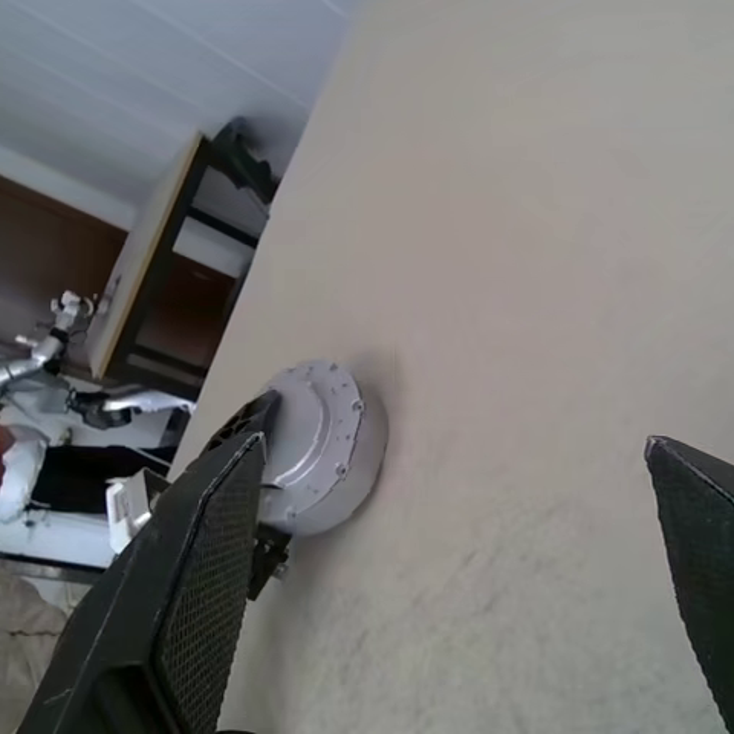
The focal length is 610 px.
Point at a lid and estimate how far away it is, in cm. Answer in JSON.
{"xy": [306, 435], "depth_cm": 29.5}
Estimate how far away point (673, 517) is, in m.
0.095
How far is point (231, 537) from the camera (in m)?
0.086
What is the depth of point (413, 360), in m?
0.318
